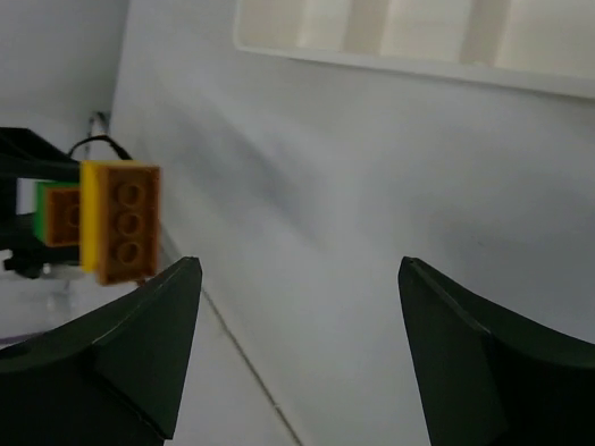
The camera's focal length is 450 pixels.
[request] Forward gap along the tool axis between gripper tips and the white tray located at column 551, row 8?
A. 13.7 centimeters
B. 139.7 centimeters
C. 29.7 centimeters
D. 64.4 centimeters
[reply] A
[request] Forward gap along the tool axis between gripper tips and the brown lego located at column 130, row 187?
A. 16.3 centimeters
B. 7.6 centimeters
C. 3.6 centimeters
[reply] B
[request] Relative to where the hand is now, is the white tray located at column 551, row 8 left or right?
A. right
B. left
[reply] A
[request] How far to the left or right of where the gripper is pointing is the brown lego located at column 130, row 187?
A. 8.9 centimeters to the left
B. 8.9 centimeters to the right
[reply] A
